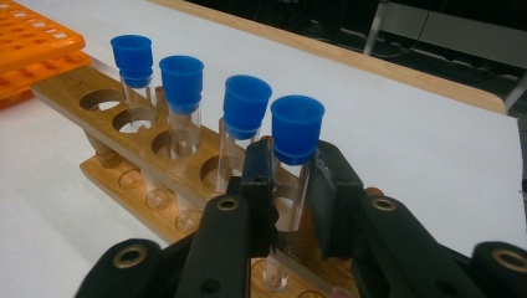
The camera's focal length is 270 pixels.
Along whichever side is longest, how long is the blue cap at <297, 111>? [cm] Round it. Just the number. 2
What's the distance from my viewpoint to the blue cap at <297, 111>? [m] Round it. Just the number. 0.07
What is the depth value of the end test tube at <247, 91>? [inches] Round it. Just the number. 3
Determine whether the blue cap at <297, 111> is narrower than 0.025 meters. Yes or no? Yes.
